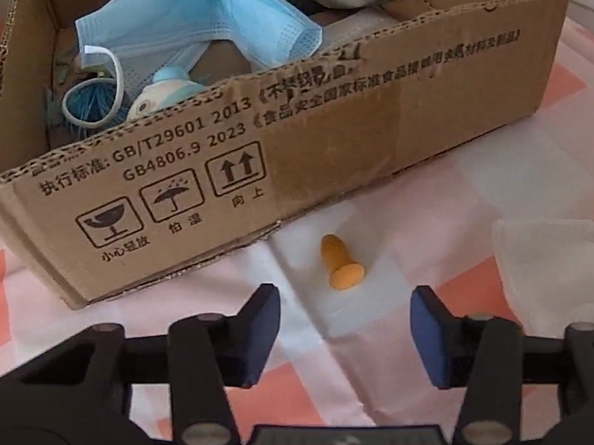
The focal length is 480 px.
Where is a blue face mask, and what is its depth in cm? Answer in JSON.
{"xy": [161, 22], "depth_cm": 21.6}
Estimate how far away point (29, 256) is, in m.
0.138
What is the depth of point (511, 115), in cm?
23.2
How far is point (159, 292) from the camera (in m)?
0.182
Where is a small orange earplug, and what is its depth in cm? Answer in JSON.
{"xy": [346, 273], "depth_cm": 18.1}
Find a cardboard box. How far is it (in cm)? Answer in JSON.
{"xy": [111, 212], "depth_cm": 14.7}
